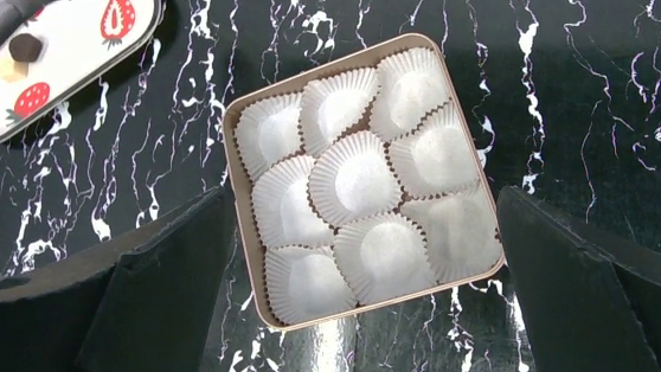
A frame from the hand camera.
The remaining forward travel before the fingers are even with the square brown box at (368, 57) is 0.21 m.
